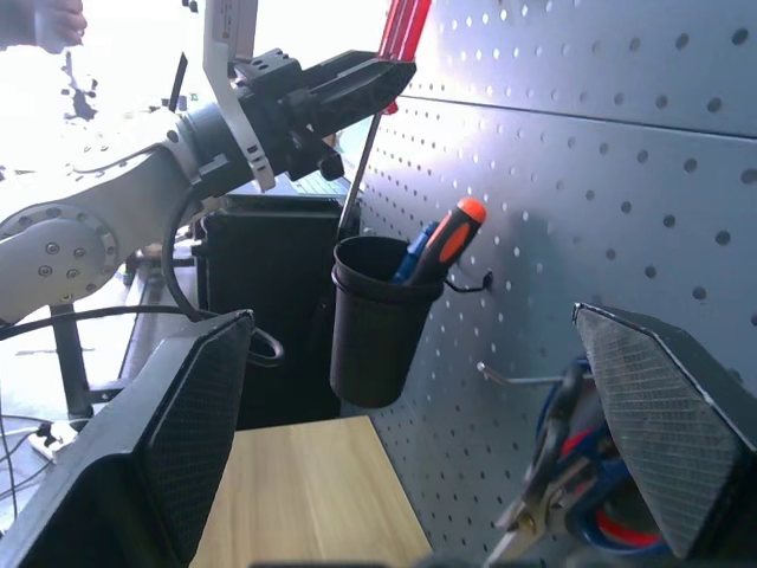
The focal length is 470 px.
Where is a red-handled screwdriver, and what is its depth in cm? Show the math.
Pixel: (451, 239)
Edge pixels: (419, 283), (477, 201)
Span in pixels = sqrt((477 - 419)^2 + (283 - 201)^2) = 100 px
Physical span: about 6.8 cm
Depth = focal length * physical span / span in pixels = 470 * 6.8 / 100 = 32.0 cm
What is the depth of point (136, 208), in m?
0.230
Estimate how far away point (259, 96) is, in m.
0.235
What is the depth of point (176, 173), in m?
0.238
